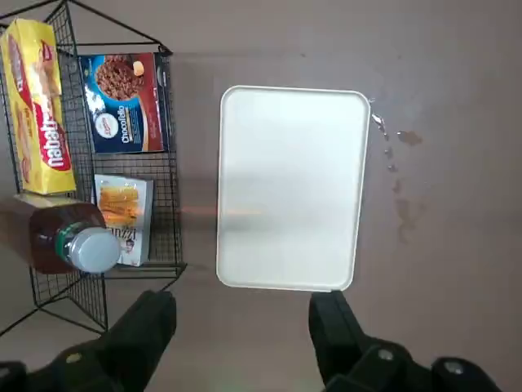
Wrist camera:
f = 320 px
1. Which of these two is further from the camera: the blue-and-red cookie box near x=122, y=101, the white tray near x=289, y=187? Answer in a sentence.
As for the blue-and-red cookie box near x=122, y=101 and the white tray near x=289, y=187, the farther away is the white tray.
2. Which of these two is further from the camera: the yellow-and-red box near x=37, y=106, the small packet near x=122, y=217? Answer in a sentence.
As for the yellow-and-red box near x=37, y=106 and the small packet near x=122, y=217, the farther away is the small packet.
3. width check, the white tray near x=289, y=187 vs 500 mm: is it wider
no
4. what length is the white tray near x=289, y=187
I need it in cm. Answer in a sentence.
Along its longest axis, the white tray near x=289, y=187 measures 38.3 cm.
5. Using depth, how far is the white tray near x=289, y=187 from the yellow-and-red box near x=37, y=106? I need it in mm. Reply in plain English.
Straight-line distance, the white tray near x=289, y=187 to the yellow-and-red box near x=37, y=106: 398 mm.
